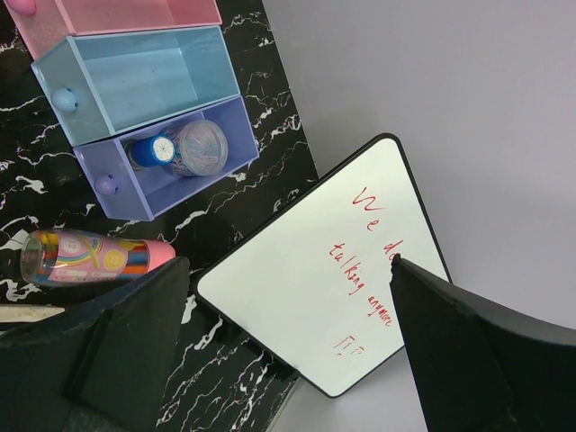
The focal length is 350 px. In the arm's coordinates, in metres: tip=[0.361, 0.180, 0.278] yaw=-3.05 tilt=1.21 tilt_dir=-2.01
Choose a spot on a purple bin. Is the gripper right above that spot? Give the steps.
Purple bin: pixel (139, 193)
Spot straight below the gripper: (70, 256)
Offset right in the image ~ 0.040 m
Offset up in the image ~ 0.053 m
Image right, in the arm's axes = (cos(yaw), sin(yaw)) = (cos(-3.05), sin(-3.05)) = (-0.996, -0.091)
Image up, in the arm's axes = (-sin(yaw), cos(yaw)) = (0.091, -0.996)
Move = offset right * image right + offset up * image up = 0.040 * (-0.996, -0.091) + 0.053 * (0.091, -0.996) = (-0.035, -0.056) m
Target = tip + move = (0.361, 0.180) + (-0.035, -0.056) = (0.326, 0.124) m
Length of the move = sqrt((-0.035)**2 + (-0.056)**2) = 0.066 m
Lined up (within 0.02 m)? 0.066 >= 0.02, so no
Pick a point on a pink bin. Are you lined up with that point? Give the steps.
Pink bin: pixel (45, 22)
Spot straight below the gripper: (70, 256)
Offset right in the image ~ -0.026 m
Offset up in the image ~ 0.179 m
Image right, in the arm's axes = (cos(yaw), sin(yaw)) = (cos(-3.05), sin(-3.05)) = (-0.996, -0.091)
Image up, in the arm's axes = (-sin(yaw), cos(yaw)) = (0.091, -0.996)
Move = offset right * image right + offset up * image up = -0.026 * (-0.996, -0.091) + 0.179 * (0.091, -0.996) = (0.042, -0.176) m
Target = tip + move = (0.361, 0.180) + (0.042, -0.176) = (0.403, 0.004) m
Length of the move = sqrt(0.042**2 + (-0.176)**2) = 0.181 m
Lined up (within 0.02 m)? 0.181 >= 0.02, so no
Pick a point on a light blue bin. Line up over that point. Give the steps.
Light blue bin: pixel (109, 85)
Spot straight below the gripper: (70, 256)
Offset right in the image ~ 0.045 m
Offset up in the image ~ 0.169 m
Image right, in the arm's axes = (cos(yaw), sin(yaw)) = (cos(-3.05), sin(-3.05)) = (-0.996, -0.091)
Image up, in the arm's axes = (-sin(yaw), cos(yaw)) = (0.091, -0.996)
Move = offset right * image right + offset up * image up = 0.045 * (-0.996, -0.091) + 0.169 * (0.091, -0.996) = (-0.029, -0.172) m
Target = tip + move = (0.361, 0.180) + (-0.029, -0.172) = (0.332, 0.008) m
Length of the move = sqrt((-0.029)**2 + (-0.172)**2) = 0.174 m
Lined up already (within 0.02 m)? 0.174 >= 0.02, so no
